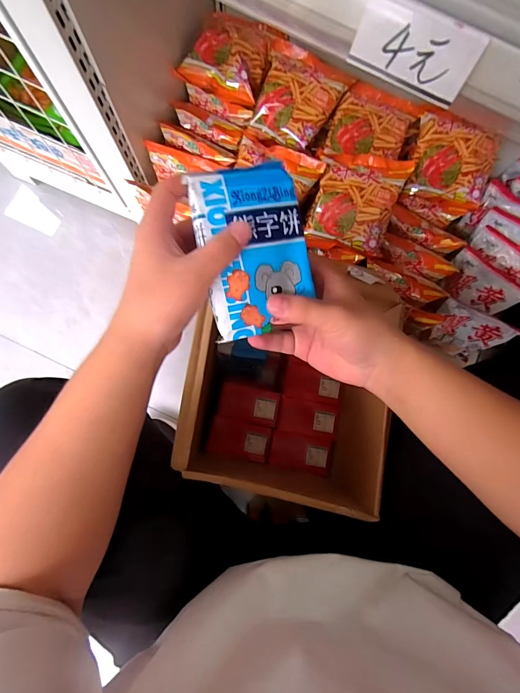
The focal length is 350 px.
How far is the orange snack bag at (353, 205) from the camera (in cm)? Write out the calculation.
Opposite edges: (374, 156), (340, 243)
Real span ≈ 14.6 cm
Span in pixels = √((374 − 340)² + (243 − 156)²) = 93 px
Distance = focal length × real span / span in pixels = 350 × 14.6 / 93 = 54.9 cm
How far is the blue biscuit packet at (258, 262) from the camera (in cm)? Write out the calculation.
Opposite edges: (235, 168), (267, 332)
Real span ≈ 14.2 cm
Span in pixels = √((267 − 235)² + (332 − 168)²) = 167 px
Distance = focal length × real span / span in pixels = 350 × 14.2 / 167 = 29.8 cm
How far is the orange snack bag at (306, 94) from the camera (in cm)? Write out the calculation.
Opposite edges: (311, 54), (261, 139)
Real span ≈ 15.8 cm
Span in pixels = √((311 − 261)² + (139 − 54)²) = 99 px
Distance = focal length × real span / span in pixels = 350 × 15.8 / 99 = 55.9 cm
